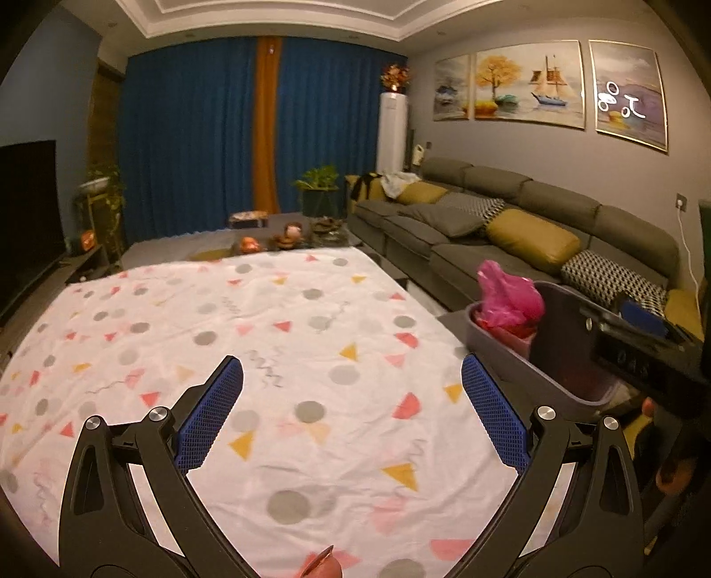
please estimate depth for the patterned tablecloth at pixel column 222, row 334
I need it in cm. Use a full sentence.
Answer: Measured from the camera, the patterned tablecloth at pixel column 222, row 334 is 32.4 cm away.
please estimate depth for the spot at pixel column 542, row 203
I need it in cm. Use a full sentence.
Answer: Measured from the camera, the spot at pixel column 542, row 203 is 148.0 cm away.
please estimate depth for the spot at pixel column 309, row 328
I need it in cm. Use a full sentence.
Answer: Measured from the camera, the spot at pixel column 309, row 328 is 35.2 cm away.
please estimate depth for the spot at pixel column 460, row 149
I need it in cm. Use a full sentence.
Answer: Measured from the camera, the spot at pixel column 460, row 149 is 237.7 cm away.
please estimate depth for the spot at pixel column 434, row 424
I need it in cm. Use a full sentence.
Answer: Measured from the camera, the spot at pixel column 434, row 424 is 22.3 cm away.
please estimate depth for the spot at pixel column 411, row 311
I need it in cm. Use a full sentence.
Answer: Measured from the camera, the spot at pixel column 411, row 311 is 40.5 cm away.
